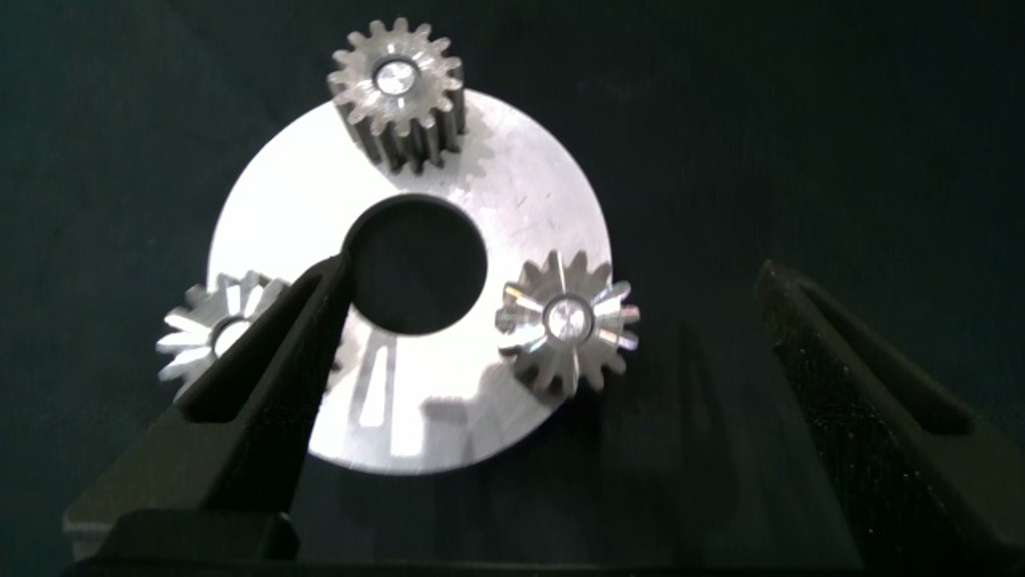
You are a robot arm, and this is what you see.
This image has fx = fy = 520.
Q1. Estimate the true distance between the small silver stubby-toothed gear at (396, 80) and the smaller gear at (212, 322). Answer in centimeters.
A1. 9.1 centimeters

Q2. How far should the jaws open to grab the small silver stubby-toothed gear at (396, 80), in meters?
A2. 0.040 meters

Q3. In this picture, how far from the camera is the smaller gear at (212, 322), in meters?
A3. 0.143 meters

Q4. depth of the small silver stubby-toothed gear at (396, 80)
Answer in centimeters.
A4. 16.4 centimeters

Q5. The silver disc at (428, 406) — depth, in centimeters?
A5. 16.7 centimeters

